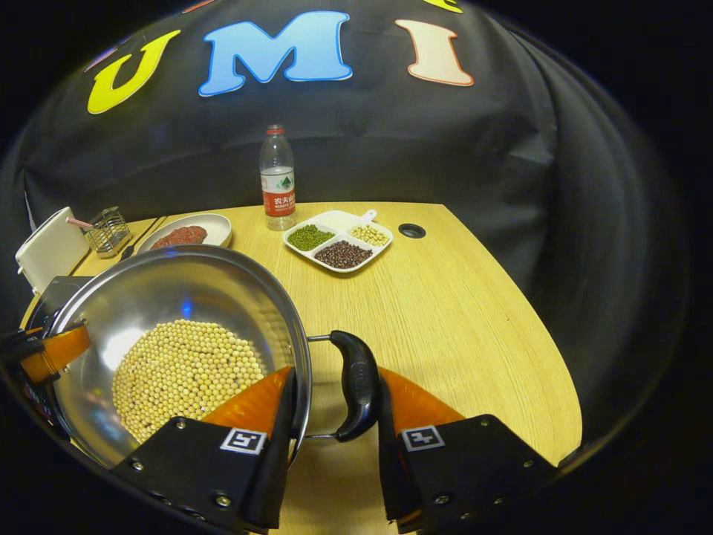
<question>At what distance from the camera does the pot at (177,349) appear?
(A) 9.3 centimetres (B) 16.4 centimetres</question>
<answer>(B)</answer>
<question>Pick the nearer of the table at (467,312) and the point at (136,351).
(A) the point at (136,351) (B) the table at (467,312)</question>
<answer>(A)</answer>
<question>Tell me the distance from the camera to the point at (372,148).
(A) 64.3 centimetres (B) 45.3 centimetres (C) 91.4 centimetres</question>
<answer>(B)</answer>
